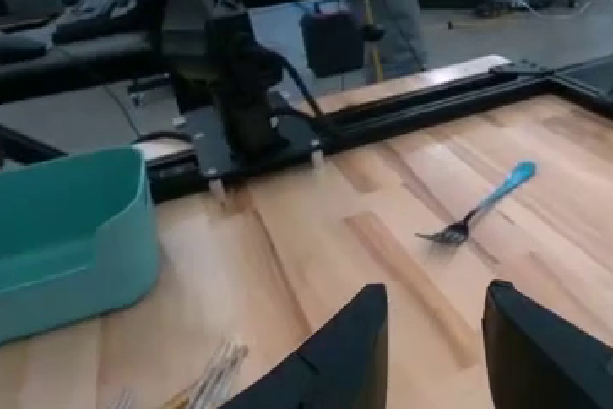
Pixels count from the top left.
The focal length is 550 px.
For alignment with the blue utensil at (455, 234), is a left correction of the hand required? True or false? -> False.
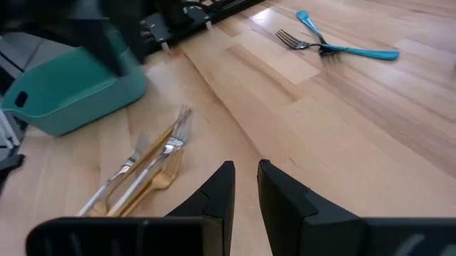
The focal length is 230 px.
For alignment with the fork at (387, 55), is a left correction of the hand required? True or false? -> False.
